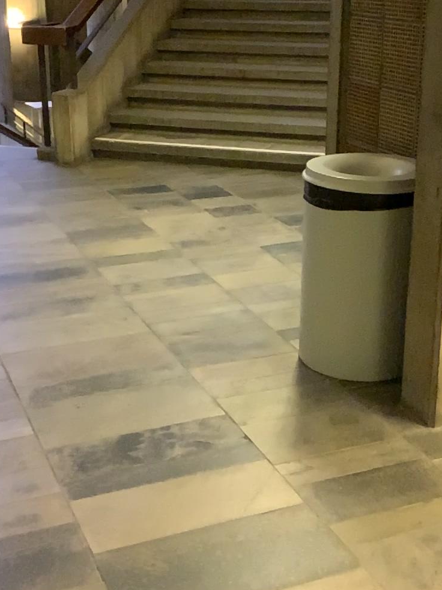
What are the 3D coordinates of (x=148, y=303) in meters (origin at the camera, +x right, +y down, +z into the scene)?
(-0.31, 0.03, 4.05)

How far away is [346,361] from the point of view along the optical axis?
335 centimetres

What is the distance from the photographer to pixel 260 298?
414 centimetres

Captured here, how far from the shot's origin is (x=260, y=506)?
8.65 feet

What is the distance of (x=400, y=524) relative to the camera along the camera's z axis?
8.37ft

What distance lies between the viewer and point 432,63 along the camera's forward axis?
2.71 metres

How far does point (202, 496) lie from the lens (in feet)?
8.79

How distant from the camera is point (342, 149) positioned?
4139 mm

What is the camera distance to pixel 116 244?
15.7ft

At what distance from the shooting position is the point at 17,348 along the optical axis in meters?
3.59
